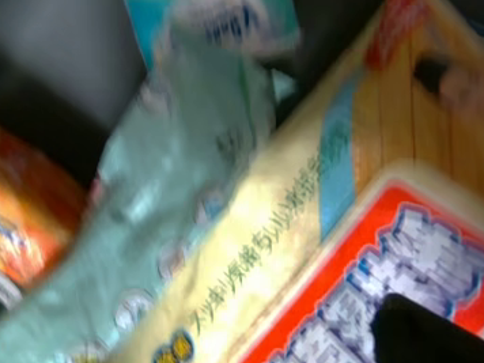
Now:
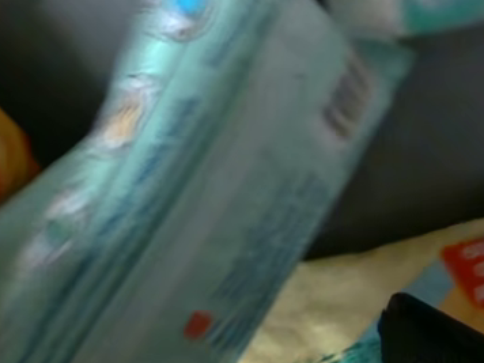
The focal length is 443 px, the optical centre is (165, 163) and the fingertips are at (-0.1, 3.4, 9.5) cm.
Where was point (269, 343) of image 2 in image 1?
[271, 179]
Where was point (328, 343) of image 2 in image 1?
[305, 153]
